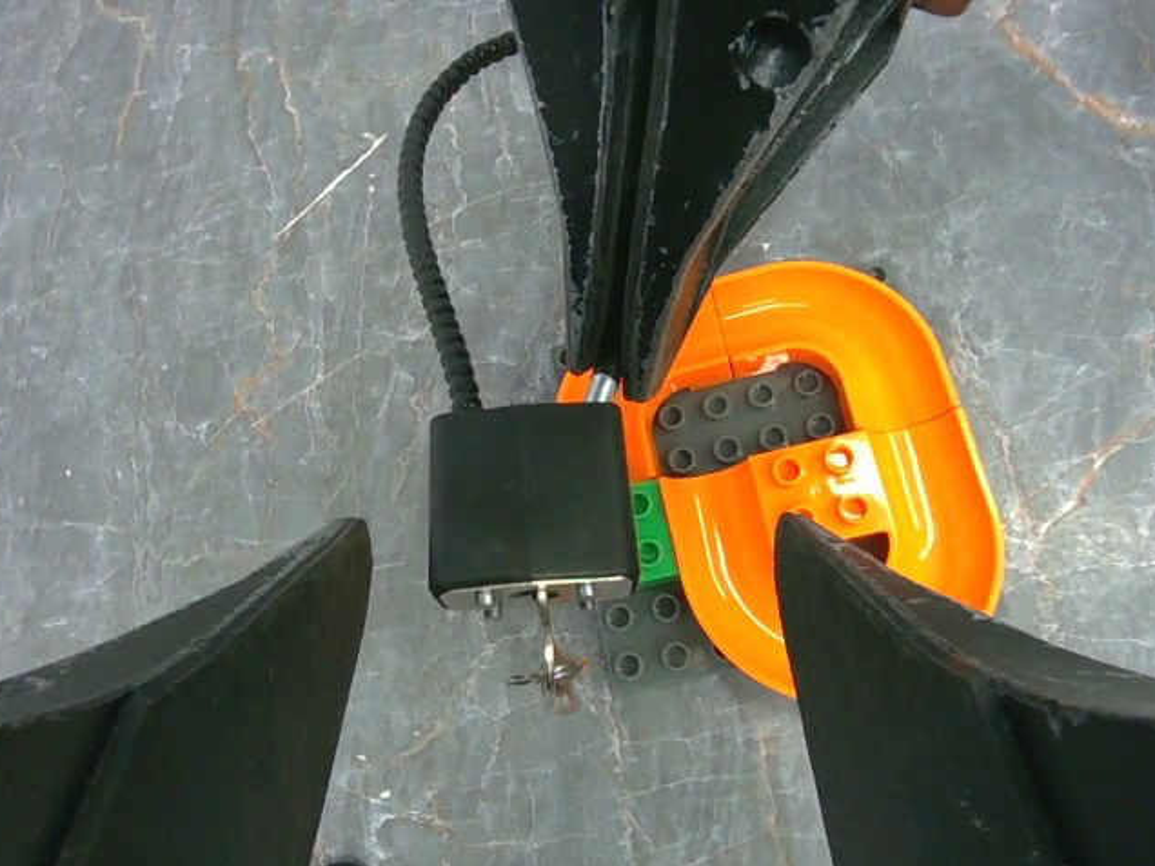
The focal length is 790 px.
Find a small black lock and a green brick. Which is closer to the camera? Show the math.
Small black lock: pixel (533, 536), depth ≈ 12.2 cm
Green brick: pixel (667, 570), depth ≈ 24.6 cm
Compare the depths: 12.2 < 24.6
Answer: small black lock
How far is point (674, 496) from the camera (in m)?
0.25
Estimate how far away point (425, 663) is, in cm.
28.6
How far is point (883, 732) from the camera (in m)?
0.10
